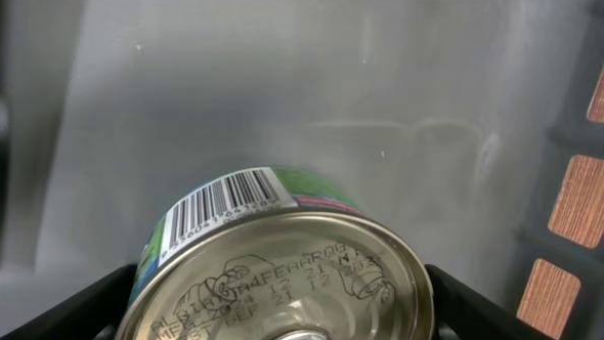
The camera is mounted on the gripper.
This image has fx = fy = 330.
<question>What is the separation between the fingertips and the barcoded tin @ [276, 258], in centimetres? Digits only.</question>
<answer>3</answer>
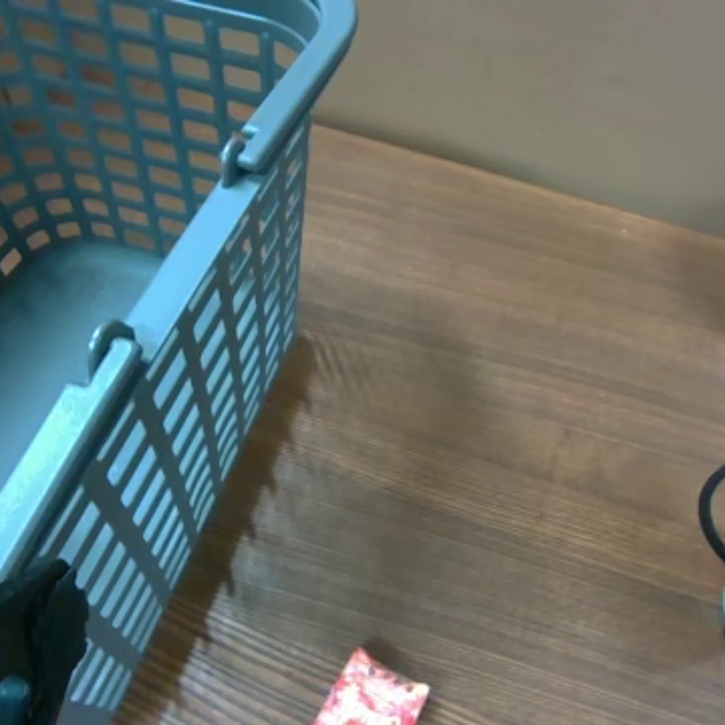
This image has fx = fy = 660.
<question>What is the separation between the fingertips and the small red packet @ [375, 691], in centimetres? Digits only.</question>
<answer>32</answer>
